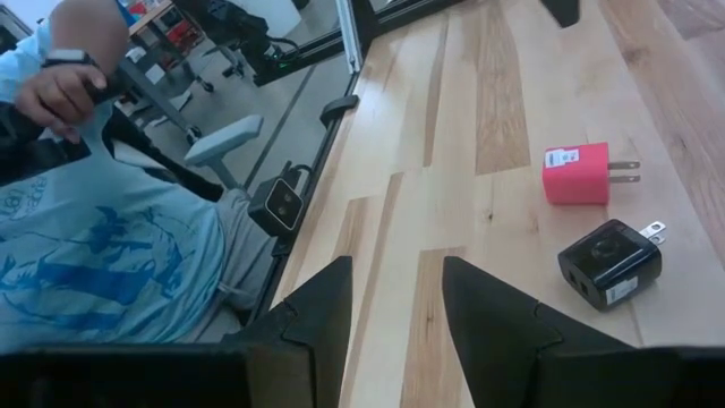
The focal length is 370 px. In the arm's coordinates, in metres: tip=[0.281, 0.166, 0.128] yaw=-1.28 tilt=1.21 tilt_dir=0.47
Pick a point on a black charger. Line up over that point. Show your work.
Black charger: pixel (610, 264)
Where the gripper would land: below the image
Error right in the image: about 0.079 m
Error up in the image: about 0.054 m
Image right, in the arm's axes = (cos(yaw), sin(yaw)) = (cos(-1.28), sin(-1.28)) = (0.287, -0.958)
Image up, in the arm's axes = (-sin(yaw), cos(yaw)) = (0.958, 0.287)
Move = error right * image right + error up * image up = 0.079 * (0.287, -0.958) + 0.054 * (0.958, 0.287) = (0.074, -0.060) m
New position = tip + move = (0.281, 0.166) + (0.074, -0.060) = (0.355, 0.106) m
Distance to move = sqrt(0.074^2 + (-0.060)^2) = 0.095 m
Lined up before moving (within 0.02 m)? 0.095 >= 0.02, so no
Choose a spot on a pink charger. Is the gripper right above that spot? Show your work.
Pink charger: pixel (578, 179)
Where the gripper would land: below the image
Error right in the image: about 0.090 m
Error up in the image: about 0.121 m
Image right, in the arm's axes = (cos(yaw), sin(yaw)) = (cos(-1.28), sin(-1.28)) = (0.287, -0.958)
Image up, in the arm's axes = (-sin(yaw), cos(yaw)) = (0.958, 0.287)
Move = error right * image right + error up * image up = 0.090 * (0.287, -0.958) + 0.121 * (0.958, 0.287) = (0.142, -0.051) m
New position = tip + move = (0.281, 0.166) + (0.142, -0.051) = (0.423, 0.115) m
Distance to move = sqrt(0.142^2 + (-0.051)^2) = 0.151 m
Lined up (within 0.02 m)? 0.151 >= 0.02, so no
